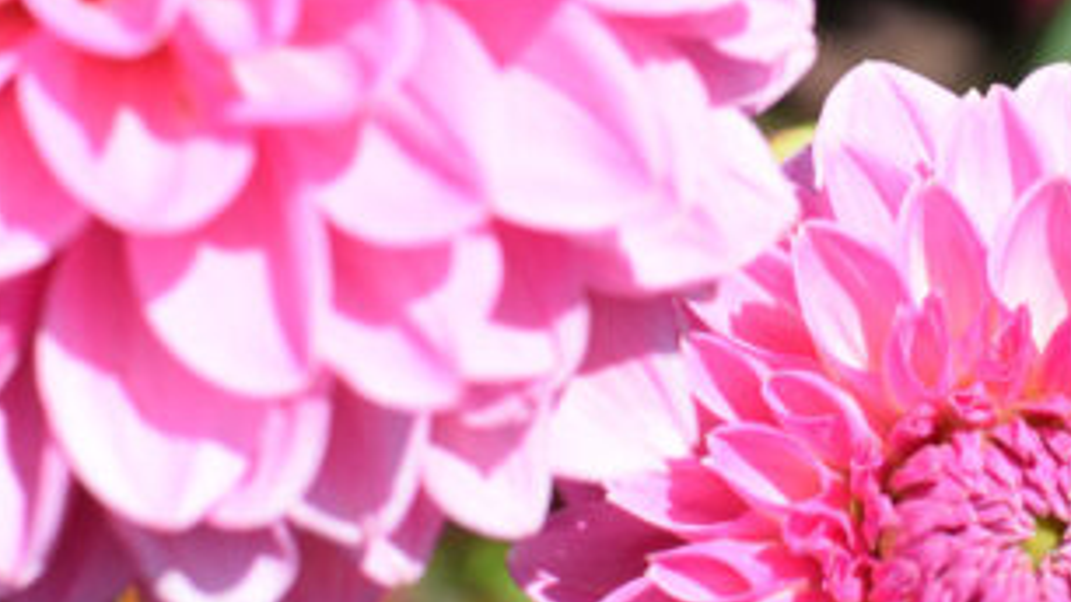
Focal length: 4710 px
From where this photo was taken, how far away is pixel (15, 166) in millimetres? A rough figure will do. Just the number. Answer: 391
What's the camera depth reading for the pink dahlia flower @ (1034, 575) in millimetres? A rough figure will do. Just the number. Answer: 422
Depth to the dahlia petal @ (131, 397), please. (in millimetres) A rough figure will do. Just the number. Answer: 385
